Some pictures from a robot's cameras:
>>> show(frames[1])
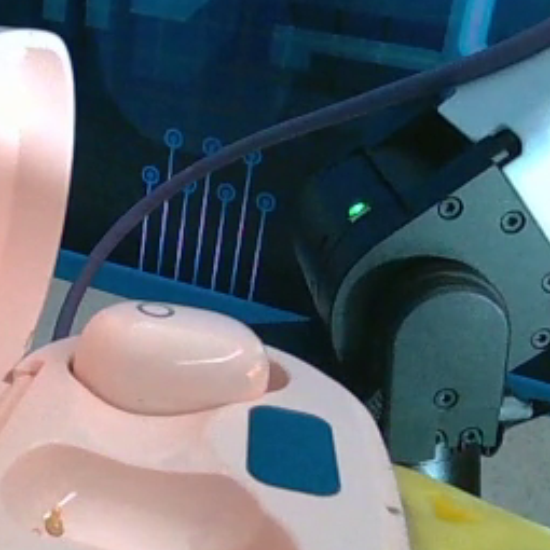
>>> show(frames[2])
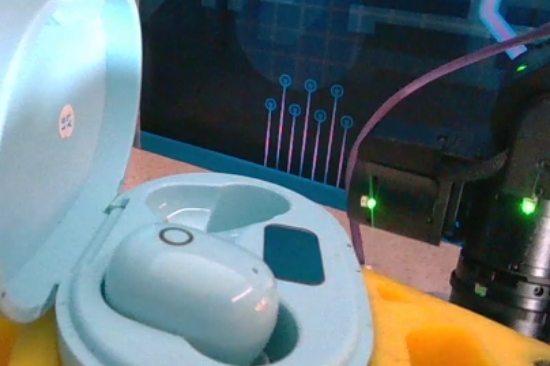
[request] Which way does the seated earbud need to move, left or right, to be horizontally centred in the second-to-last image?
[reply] right
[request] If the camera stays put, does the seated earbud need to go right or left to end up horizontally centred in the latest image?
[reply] right
